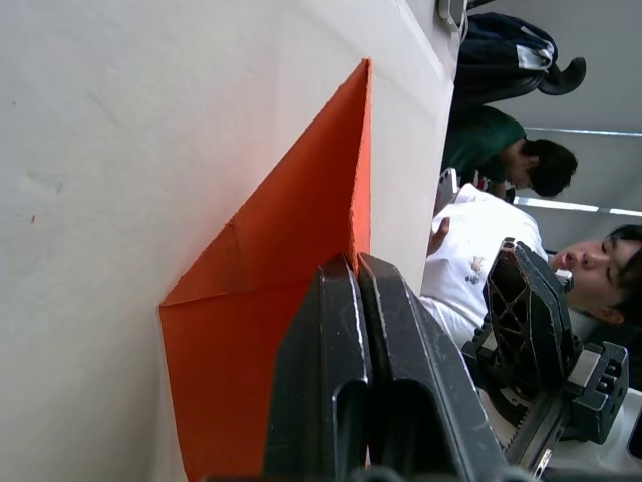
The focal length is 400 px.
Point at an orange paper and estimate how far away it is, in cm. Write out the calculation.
Position in the image: (228, 311)
Opposite edges: (180, 449), (370, 65)
Size in pixels = sqrt((370 - 180)^2 + (449 - 65)^2) = 428 px
True size ≈ 11.6 cm
Distance from the camera = focal length * true size / size in pixels = 400 * 11.6 / 428 = 10.8 cm
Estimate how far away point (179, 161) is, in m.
0.099
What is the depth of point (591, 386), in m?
0.166
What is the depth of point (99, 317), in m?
0.085
